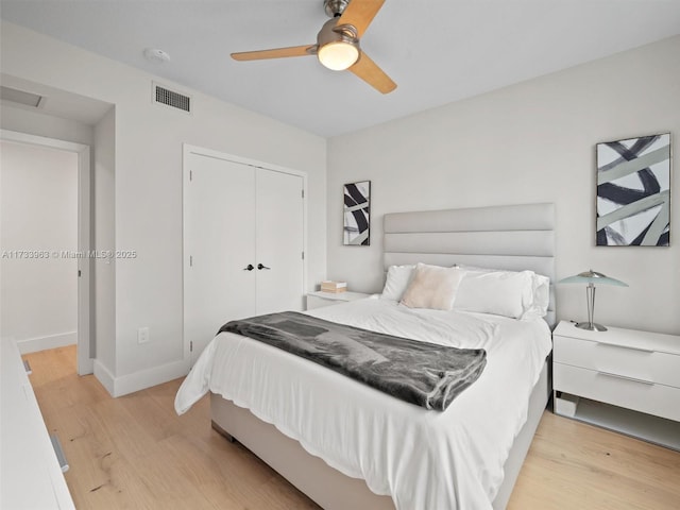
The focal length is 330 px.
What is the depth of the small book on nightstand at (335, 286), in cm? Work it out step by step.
Edge pixels: (320, 285), (346, 288)
Real size ≈ 32.9 cm
Apparent size = √((346 − 320)² + (288 − 285)²) = 26 px
Distance from the camera = focal length × real size ÷ apparent size = 330 × 32.9 ÷ 26 = 417.6 cm
